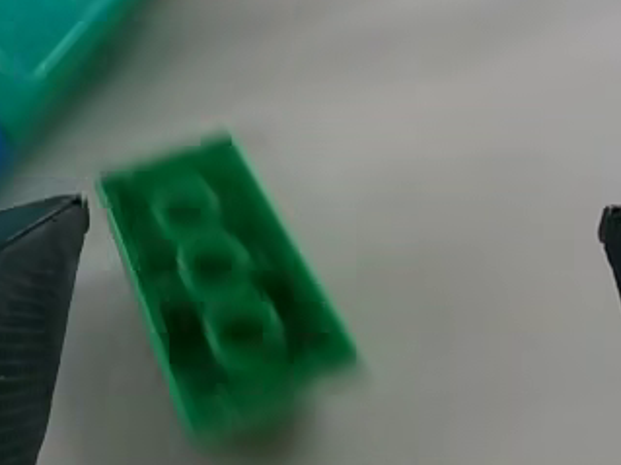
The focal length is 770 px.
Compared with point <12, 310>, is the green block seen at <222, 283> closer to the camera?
nope
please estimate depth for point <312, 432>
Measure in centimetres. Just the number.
14.5
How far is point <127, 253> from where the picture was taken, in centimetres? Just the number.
15.0
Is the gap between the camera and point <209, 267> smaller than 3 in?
nope
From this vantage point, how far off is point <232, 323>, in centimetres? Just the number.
14.0
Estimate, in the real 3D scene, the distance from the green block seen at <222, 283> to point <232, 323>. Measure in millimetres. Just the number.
10
